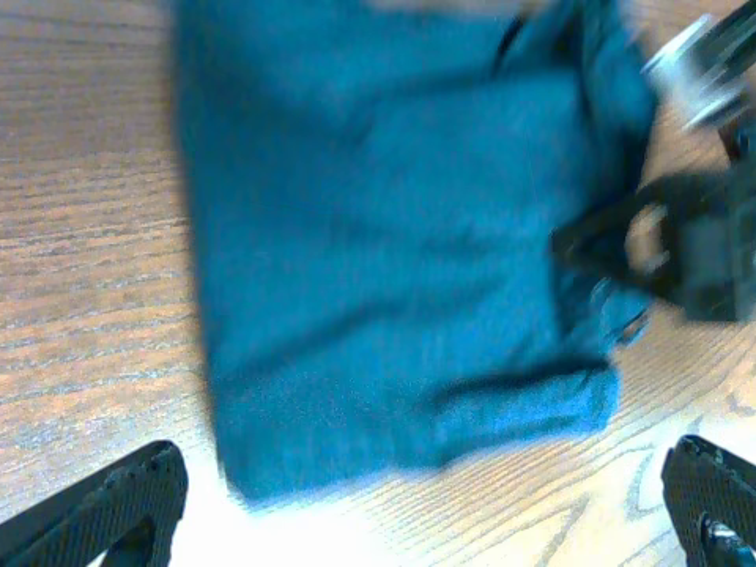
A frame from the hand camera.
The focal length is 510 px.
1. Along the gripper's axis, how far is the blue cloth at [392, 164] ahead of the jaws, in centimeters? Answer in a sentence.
In the gripper's forward direction, the gap from the tips to the blue cloth at [392, 164] measures 27.5 cm.
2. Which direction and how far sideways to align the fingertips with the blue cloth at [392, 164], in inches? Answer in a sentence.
The lateral shift required before the jaws line up with the blue cloth at [392, 164] is 0.9 in left.
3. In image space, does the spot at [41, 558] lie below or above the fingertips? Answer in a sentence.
In the image, the spot at [41, 558] is below the fingertips.
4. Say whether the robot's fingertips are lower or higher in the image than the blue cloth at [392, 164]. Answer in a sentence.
In the image, the robot's fingertips appear lower than the blue cloth at [392, 164].
